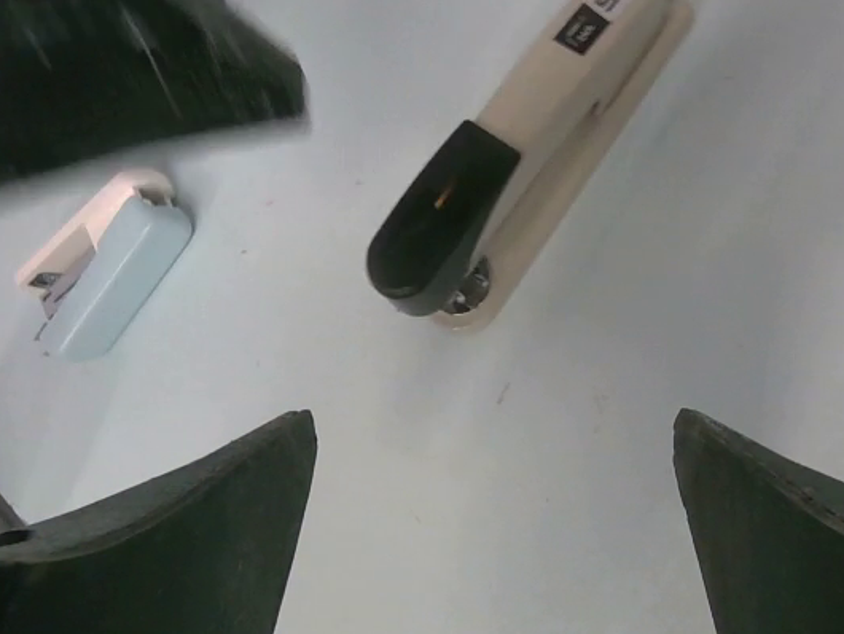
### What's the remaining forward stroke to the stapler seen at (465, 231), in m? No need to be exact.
~0.08 m.

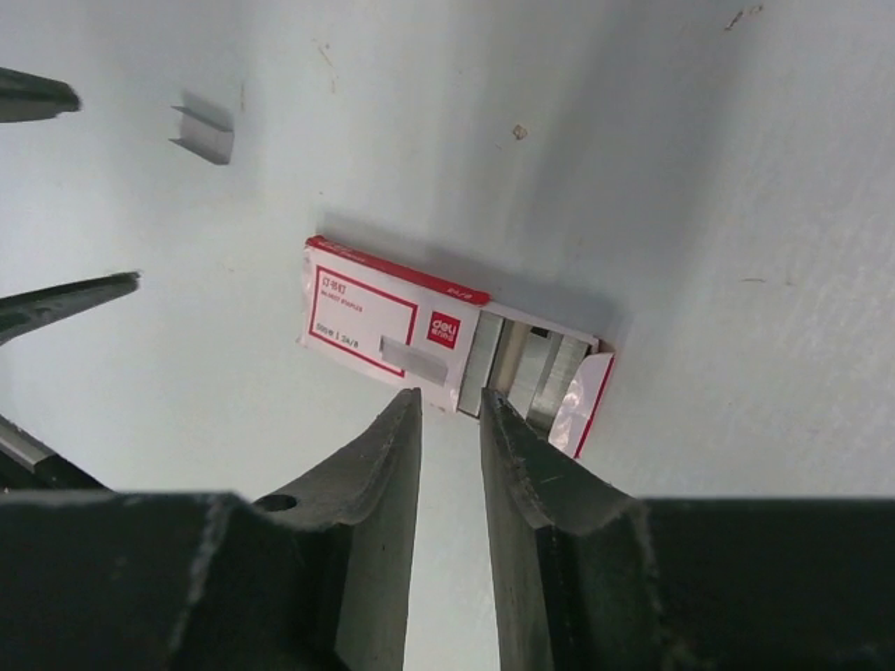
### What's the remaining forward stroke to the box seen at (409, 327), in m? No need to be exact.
~0.03 m.

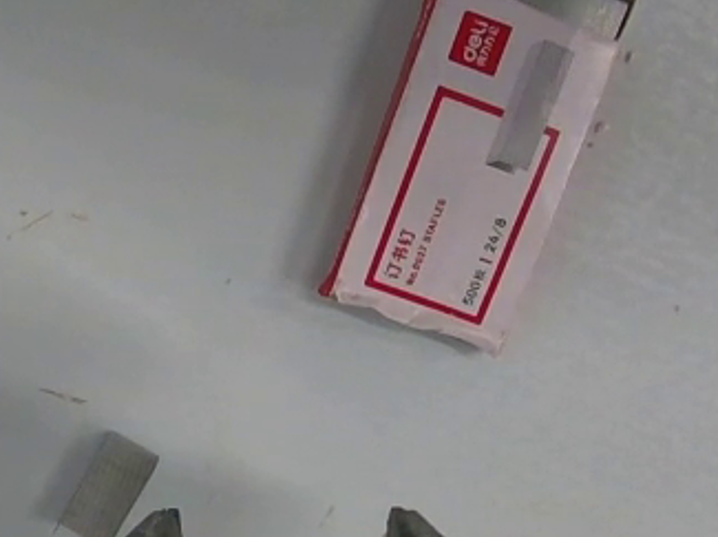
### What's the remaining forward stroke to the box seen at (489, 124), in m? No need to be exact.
~0.07 m.

